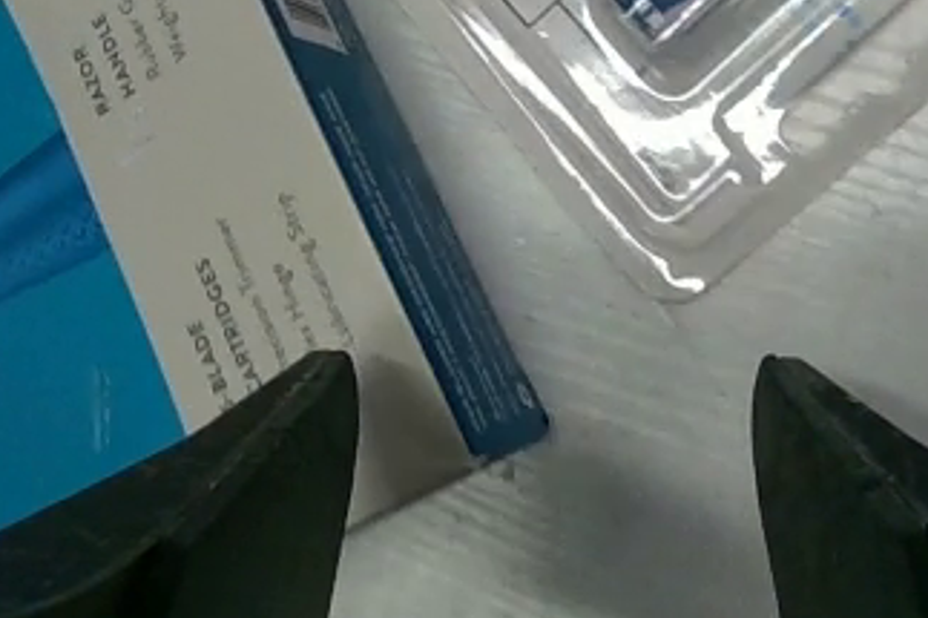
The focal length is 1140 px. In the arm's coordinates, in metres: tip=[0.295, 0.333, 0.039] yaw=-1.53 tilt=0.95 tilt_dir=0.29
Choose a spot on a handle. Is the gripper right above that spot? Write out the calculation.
Handle: at (27, 225)
Where the gripper would land: (599, 346)
Offset right in the image ~ -0.081 m
Offset up in the image ~ 0.018 m
Image right, in the arm's axes = (cos(yaw), sin(yaw)) = (cos(-1.53), sin(-1.53)) = (0.041, -0.999)
Image up, in the arm's axes = (-sin(yaw), cos(yaw)) = (0.999, 0.041)
Move = offset right * image right + offset up * image up = -0.081 * (0.041, -0.999) + 0.018 * (0.999, 0.041) = (0.015, 0.082) m
Target = tip + move = (0.295, 0.333) + (0.015, 0.082) = (0.310, 0.415) m
Length of the move = sqrt(0.015**2 + 0.082**2) = 0.083 m
Lined up (within 0.02 m)? 0.083 >= 0.02, so no
